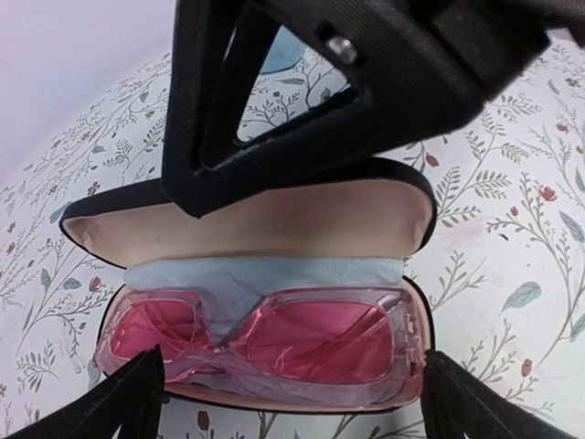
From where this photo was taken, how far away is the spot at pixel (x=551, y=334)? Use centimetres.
10.3cm or so.
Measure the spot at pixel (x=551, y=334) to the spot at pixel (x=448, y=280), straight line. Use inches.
The distance is about 2.4in.
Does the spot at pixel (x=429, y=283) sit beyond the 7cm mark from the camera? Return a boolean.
true
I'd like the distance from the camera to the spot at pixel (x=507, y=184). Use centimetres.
Estimated at 15.7cm.
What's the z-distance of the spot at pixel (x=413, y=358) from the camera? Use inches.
I'd say 4.0in.
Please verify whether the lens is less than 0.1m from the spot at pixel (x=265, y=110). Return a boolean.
false
